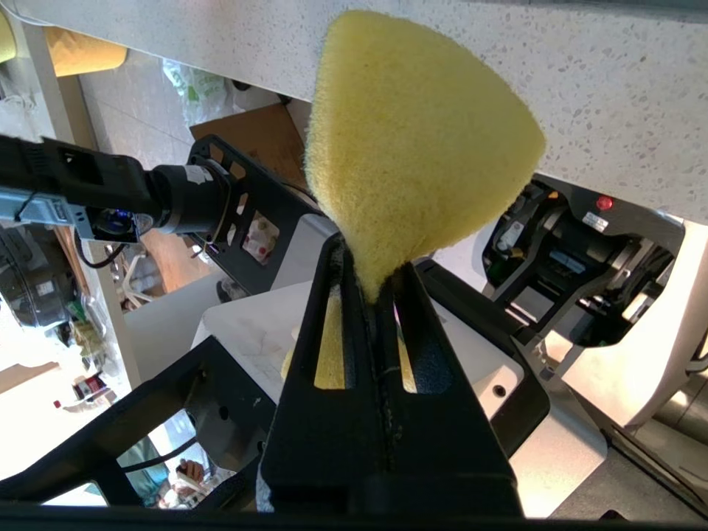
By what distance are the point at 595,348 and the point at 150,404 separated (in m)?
0.978

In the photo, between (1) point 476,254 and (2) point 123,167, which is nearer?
(2) point 123,167

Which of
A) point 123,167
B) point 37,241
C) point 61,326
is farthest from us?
point 61,326

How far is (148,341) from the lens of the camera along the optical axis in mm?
1848

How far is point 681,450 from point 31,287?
173.0cm

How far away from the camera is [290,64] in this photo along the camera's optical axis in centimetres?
44.7

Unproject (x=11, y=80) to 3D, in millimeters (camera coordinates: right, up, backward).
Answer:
(-823, 446, -1072)

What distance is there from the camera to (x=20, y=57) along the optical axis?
3.258ft

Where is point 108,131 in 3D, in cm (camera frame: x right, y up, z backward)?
(-154.2, 84.1, -286.1)

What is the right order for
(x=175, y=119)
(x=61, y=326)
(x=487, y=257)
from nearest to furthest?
1. (x=487, y=257)
2. (x=61, y=326)
3. (x=175, y=119)

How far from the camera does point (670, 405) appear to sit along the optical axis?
3.935 ft

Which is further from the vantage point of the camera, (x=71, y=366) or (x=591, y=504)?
(x=71, y=366)

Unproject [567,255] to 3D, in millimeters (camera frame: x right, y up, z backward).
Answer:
(431, 21, -1003)

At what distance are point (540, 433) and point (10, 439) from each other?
357.6 cm

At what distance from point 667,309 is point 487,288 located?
35.4 centimetres

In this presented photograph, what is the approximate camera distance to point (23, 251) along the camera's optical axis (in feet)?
4.229

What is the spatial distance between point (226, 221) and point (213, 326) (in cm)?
32.5

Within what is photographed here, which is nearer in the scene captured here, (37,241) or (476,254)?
(476,254)

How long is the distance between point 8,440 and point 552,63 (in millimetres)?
3717

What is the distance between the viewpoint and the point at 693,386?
1.150 m

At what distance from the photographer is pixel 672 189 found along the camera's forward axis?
28.3 centimetres

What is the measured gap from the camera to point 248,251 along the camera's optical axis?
59.9cm

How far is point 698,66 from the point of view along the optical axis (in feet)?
0.835
